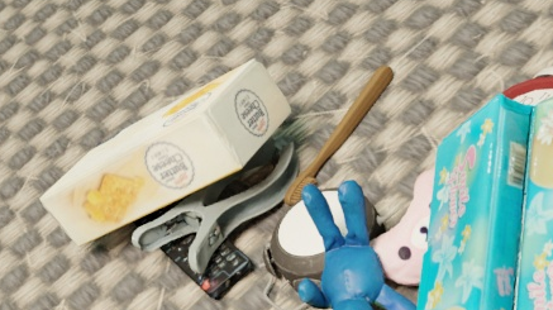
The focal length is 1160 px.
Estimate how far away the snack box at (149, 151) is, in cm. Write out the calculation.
Edge pixels: (53, 216), (284, 94)
True span ~ 22.4 cm
Apparent span = sqrt((284 - 53)**2 + (216 - 94)**2) = 261 px
Depth = focal length * true span / apparent span = 1160 * 22.4 / 261 = 99.6 cm
